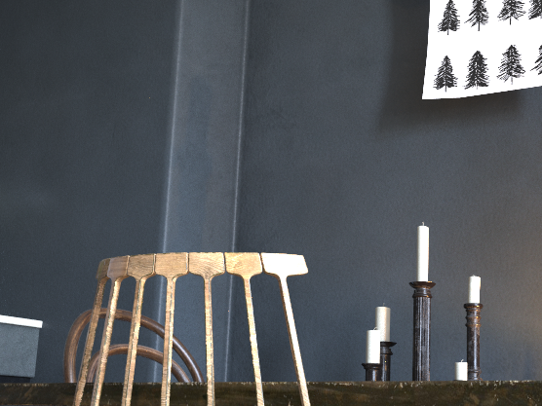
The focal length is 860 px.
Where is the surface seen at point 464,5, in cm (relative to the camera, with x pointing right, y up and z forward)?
(51, 53, 229)

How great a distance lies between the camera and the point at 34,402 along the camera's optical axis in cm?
119

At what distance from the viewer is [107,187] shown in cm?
267

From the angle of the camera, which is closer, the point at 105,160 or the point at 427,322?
the point at 427,322

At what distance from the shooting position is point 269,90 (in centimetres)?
277

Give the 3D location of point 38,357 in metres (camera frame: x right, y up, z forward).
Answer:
(-0.70, -0.47, 2.68)

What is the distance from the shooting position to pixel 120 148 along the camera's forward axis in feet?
8.78

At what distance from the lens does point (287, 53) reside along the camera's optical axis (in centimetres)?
276

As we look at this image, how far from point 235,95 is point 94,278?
726 mm

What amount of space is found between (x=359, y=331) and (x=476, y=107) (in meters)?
0.69

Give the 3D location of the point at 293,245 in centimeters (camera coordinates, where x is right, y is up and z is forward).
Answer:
(7, -13, 257)

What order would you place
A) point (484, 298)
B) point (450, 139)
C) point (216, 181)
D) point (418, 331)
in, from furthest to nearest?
1. point (216, 181)
2. point (450, 139)
3. point (484, 298)
4. point (418, 331)

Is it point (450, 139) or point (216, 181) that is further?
point (216, 181)

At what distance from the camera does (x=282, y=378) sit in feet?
8.15

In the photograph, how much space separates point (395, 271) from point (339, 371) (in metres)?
0.32

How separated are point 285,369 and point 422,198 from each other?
64 centimetres

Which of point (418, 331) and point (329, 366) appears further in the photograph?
point (329, 366)

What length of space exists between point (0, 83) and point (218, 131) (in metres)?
0.89

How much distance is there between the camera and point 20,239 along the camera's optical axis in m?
2.87

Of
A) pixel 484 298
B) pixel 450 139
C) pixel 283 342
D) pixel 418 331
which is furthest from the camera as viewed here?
pixel 283 342

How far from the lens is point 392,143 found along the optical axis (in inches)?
96.1

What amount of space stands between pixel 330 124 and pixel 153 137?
1.71 ft

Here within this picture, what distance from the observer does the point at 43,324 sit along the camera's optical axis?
106 inches
